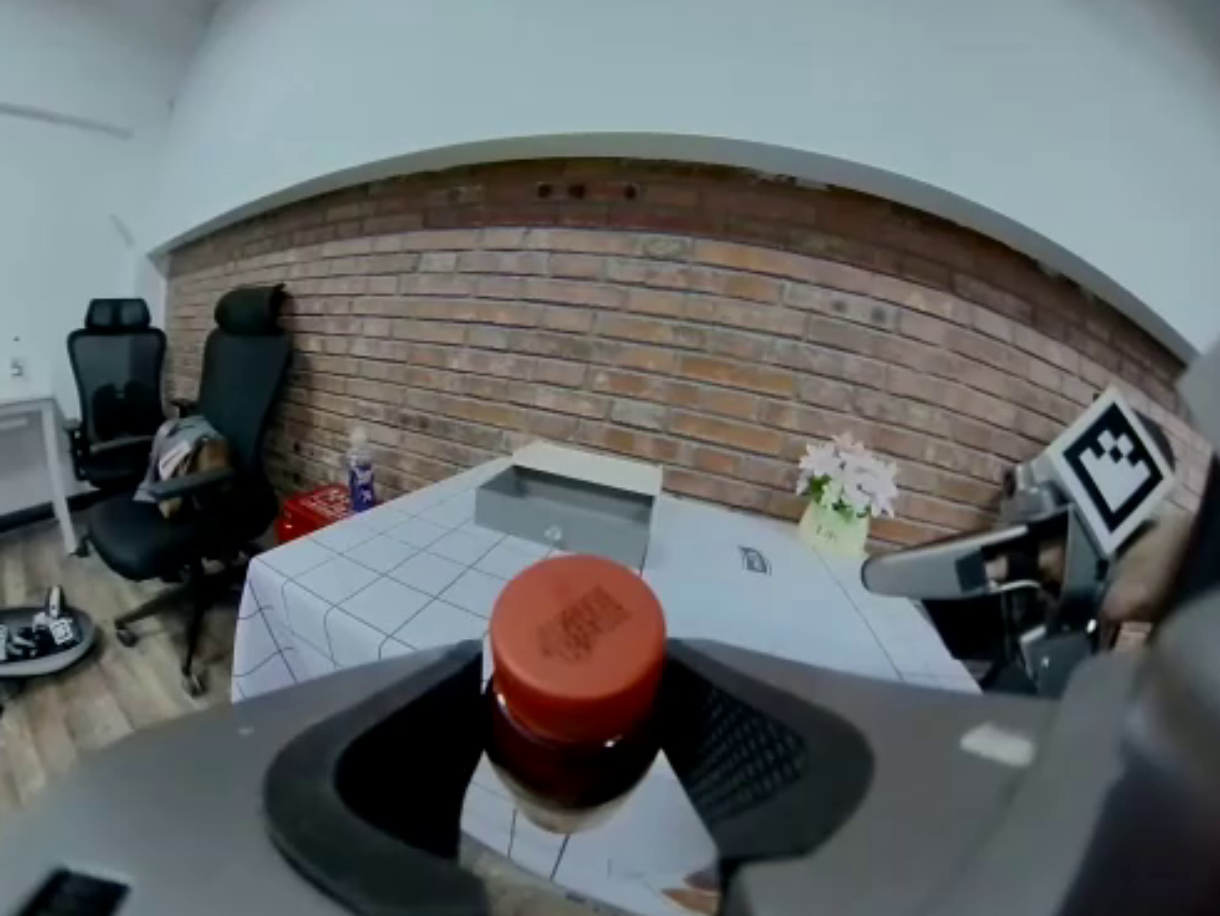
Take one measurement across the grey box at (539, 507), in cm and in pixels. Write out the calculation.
Physical size ≈ 23.2 cm
Edge pixels: (475, 493), (648, 532)
Apparent size = √((648 − 475)² + (532 − 493)²) = 177 px
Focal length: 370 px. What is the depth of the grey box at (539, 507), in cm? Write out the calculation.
Distance from the camera = focal length × physical size ÷ apparent size = 370 × 23.2 ÷ 177 = 48.5 cm
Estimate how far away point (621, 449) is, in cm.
79.7
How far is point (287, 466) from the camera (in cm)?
119.8
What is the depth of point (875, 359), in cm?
59.5
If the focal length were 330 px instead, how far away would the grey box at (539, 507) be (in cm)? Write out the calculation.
Distance from the camera = focal length × physical size ÷ apparent size = 330 × 23.2 ÷ 177 = 43.3 cm
